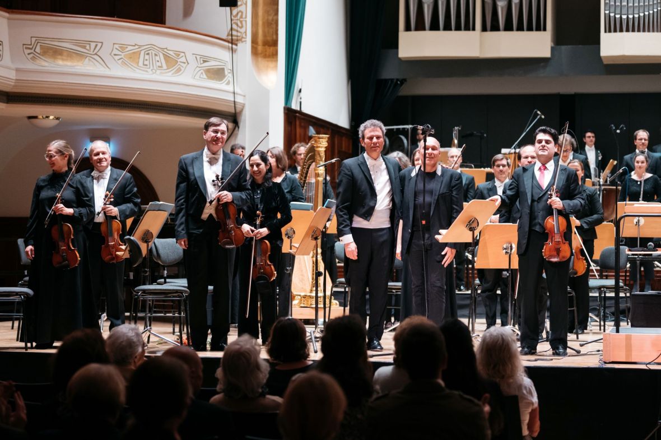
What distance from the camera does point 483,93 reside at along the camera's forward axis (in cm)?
2961

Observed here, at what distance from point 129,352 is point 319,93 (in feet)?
56.6

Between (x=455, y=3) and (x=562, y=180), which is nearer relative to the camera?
(x=562, y=180)

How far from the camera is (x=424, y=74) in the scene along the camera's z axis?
26.7m

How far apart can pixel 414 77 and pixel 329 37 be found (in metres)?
2.67

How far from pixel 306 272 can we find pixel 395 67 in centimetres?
1254

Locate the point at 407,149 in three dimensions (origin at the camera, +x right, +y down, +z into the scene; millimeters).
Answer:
(1206, -1096, 25454)

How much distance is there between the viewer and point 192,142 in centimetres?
2193

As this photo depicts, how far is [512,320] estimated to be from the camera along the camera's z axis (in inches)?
503

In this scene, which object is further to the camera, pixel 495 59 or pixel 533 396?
pixel 495 59

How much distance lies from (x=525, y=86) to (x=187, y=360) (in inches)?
939

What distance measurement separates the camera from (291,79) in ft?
69.7

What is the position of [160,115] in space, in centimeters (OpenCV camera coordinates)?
(-201, -124, 1918)

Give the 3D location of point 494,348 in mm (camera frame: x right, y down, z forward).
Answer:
(657, 516, 6517)

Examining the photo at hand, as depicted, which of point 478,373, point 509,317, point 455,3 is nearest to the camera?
point 478,373

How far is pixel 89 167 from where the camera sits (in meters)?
22.1

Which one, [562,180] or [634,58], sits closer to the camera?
[562,180]

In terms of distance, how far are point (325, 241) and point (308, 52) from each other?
9595mm

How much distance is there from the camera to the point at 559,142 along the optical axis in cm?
1222

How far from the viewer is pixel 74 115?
18865 mm

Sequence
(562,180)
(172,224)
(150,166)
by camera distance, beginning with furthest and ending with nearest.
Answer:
(150,166) → (172,224) → (562,180)

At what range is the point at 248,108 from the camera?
2046cm

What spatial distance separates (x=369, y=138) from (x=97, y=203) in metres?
2.25
